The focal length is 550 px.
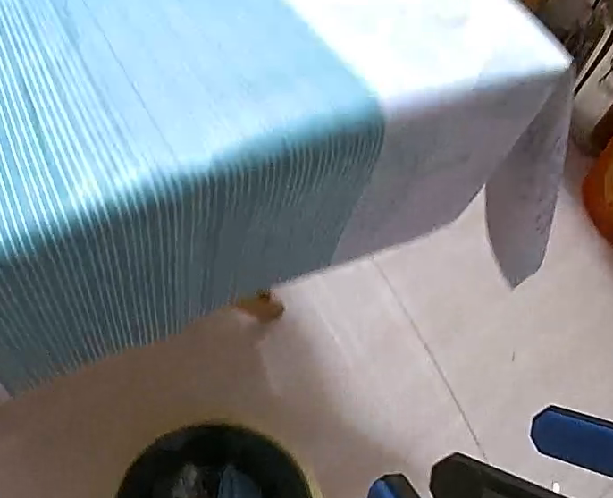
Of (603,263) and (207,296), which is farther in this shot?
(603,263)

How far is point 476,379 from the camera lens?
0.963m

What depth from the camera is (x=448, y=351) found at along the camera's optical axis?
0.975m

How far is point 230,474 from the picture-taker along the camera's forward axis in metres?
0.704

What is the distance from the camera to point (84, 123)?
237mm

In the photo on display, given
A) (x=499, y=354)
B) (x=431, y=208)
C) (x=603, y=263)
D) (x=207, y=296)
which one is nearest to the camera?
(x=207, y=296)

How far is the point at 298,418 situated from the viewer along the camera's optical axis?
85.4 centimetres

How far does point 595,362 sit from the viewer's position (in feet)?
3.431

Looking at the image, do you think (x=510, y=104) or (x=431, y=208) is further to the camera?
(x=431, y=208)

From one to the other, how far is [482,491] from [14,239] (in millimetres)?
194

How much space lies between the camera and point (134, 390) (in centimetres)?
81.6

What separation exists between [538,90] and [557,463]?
32.33 inches

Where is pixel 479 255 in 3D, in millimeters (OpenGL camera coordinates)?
(358, -5, -1099)

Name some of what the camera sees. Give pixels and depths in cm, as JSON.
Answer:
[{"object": "blue-striped runner", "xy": [108, 139], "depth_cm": 23.4}, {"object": "table", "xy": [37, 58], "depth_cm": 25.4}, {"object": "floor", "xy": [421, 344], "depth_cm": 97.0}]

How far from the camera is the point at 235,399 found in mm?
847

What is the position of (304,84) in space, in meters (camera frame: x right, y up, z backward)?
(0.001, 0.084, -0.276)

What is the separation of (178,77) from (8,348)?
0.533 feet

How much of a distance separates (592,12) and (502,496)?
1535mm
